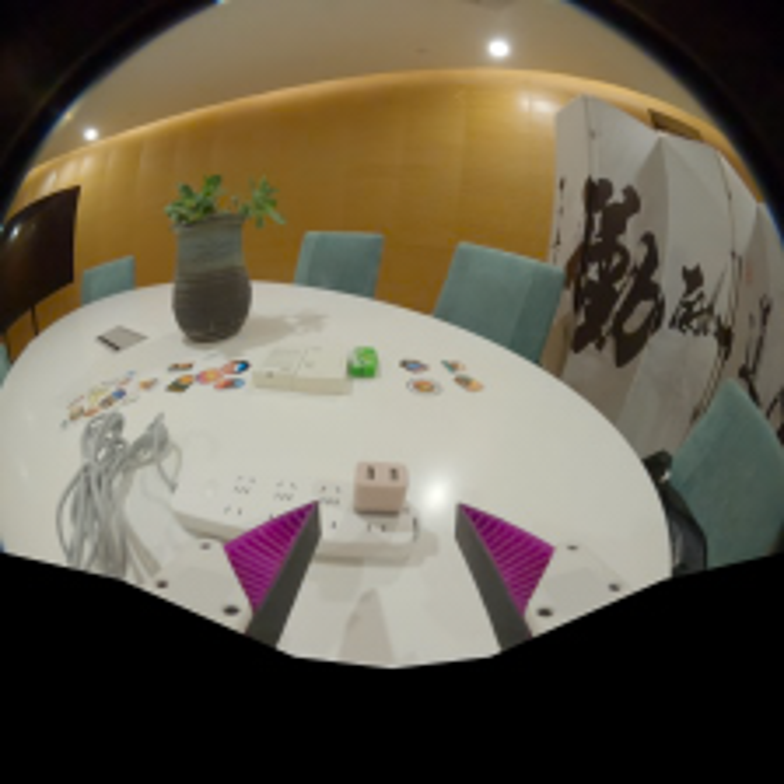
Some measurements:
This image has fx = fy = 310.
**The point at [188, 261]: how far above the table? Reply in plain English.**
Its height is 19.3 centimeters.

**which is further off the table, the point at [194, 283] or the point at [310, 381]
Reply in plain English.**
The point at [194, 283] is higher.

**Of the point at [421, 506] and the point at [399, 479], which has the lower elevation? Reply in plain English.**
It's the point at [421, 506].

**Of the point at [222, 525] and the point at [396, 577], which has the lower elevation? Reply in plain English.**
The point at [396, 577] is lower.

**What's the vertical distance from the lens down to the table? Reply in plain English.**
The camera is at 24.3 centimeters.

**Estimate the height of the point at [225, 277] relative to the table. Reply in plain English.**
Its height is 14.7 centimeters.

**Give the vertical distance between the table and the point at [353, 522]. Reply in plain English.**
It's 2.9 centimeters up.

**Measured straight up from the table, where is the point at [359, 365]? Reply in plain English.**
Its height is 1.8 centimeters.

